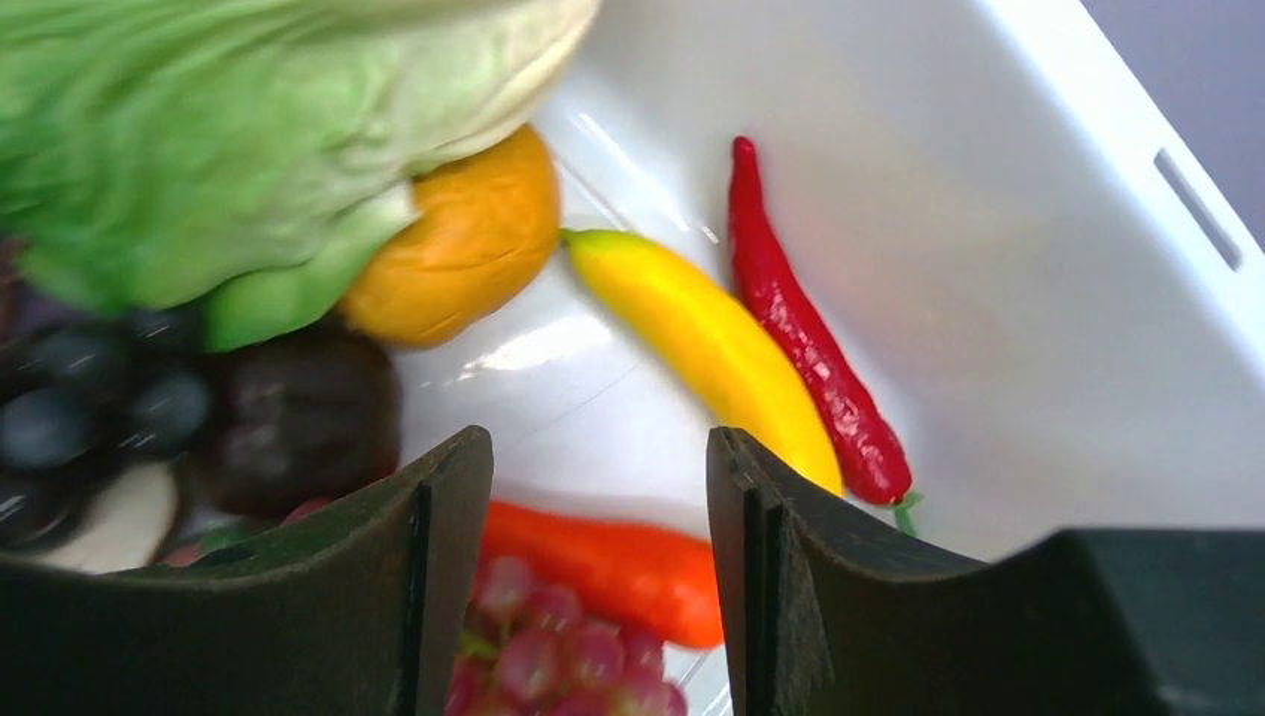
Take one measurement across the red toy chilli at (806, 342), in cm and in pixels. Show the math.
Actual size: about 14.2 cm
Edge pixels: (729, 185), (885, 504)
Size in pixels = sqrt((885 - 729)^2 + (504 - 185)^2) = 355 px
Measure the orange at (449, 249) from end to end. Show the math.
Actual size: about 7.8 cm
Edge pixels: (346, 315), (557, 181)
Size in pixels = sqrt((557 - 346)^2 + (315 - 181)^2) = 250 px
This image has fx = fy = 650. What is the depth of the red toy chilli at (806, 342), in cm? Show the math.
Depth = focal length * actual size / size in pixels = 650 * 14.2 / 355 = 26.0 cm
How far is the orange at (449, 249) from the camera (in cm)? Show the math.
Depth = focal length * actual size / size in pixels = 650 * 7.8 / 250 = 20.3 cm
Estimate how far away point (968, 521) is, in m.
0.254
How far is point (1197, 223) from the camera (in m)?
0.152
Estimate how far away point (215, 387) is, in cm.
17.0
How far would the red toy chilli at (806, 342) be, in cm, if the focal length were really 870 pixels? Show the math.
Depth = focal length * actual size / size in pixels = 870 * 14.2 / 355 = 34.8 cm
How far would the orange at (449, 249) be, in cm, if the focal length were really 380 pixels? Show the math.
Depth = focal length * actual size / size in pixels = 380 * 7.8 / 250 = 11.9 cm
